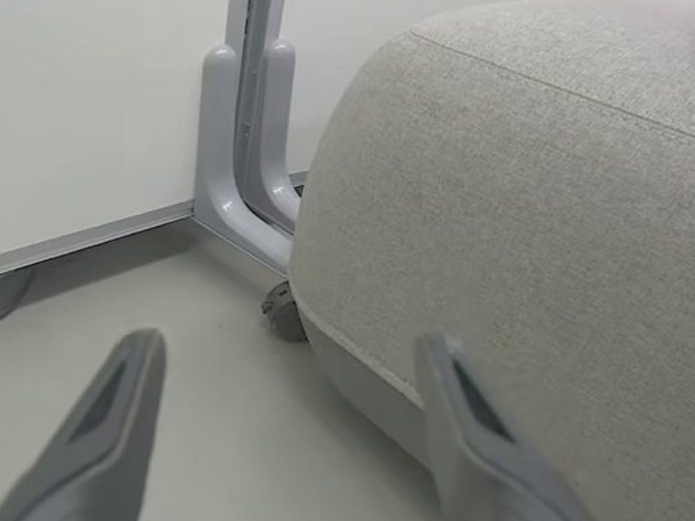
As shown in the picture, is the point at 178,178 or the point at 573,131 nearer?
the point at 573,131

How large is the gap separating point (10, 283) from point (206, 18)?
31.6 centimetres

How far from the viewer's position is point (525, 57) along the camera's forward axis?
0.384 m

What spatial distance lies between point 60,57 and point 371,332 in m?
0.328

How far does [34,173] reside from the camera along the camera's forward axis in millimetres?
549

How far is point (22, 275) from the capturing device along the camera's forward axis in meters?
0.645

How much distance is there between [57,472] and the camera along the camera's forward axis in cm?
7.5

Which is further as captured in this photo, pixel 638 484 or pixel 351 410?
pixel 351 410

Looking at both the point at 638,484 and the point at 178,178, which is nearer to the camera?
the point at 638,484

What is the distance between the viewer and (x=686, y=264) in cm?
31.1

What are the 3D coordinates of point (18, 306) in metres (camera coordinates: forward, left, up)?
(0.618, 0.316, -0.044)

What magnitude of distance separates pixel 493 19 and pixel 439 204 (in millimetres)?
126

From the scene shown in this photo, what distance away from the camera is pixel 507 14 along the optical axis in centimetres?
43.2

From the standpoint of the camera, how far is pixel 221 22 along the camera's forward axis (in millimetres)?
627

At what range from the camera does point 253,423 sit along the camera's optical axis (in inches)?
21.82

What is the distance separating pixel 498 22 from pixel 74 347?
1.451 ft

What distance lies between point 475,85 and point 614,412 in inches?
7.64

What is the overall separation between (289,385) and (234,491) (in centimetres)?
12.8

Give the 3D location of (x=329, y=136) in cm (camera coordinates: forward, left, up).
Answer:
(46.8, 1.3, 8.6)

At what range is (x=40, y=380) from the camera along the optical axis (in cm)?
54.7

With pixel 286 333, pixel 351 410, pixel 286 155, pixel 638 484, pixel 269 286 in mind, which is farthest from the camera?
pixel 286 155

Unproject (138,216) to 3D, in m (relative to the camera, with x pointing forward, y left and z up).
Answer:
(0.661, 0.211, 0.044)

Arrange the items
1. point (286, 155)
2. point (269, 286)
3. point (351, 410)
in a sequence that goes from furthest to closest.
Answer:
point (286, 155) → point (269, 286) → point (351, 410)
